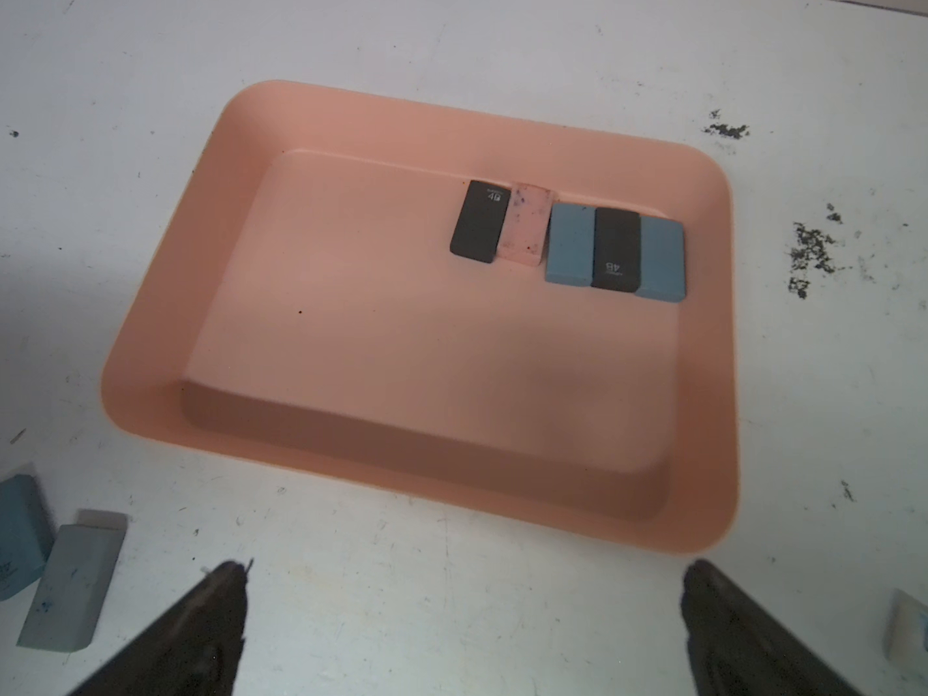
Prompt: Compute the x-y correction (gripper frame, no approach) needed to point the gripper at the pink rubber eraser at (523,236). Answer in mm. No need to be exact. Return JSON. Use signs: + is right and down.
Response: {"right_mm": 31, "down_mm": -24}

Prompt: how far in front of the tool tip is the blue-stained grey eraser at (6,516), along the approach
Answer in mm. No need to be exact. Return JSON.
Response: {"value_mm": 79}

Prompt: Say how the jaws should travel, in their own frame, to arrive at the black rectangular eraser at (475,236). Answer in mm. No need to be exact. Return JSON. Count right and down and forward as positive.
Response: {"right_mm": 4, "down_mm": -25, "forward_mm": 179}

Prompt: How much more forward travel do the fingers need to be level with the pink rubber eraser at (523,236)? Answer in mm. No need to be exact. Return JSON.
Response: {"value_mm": 180}

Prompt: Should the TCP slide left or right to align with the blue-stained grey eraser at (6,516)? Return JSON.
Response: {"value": "left"}

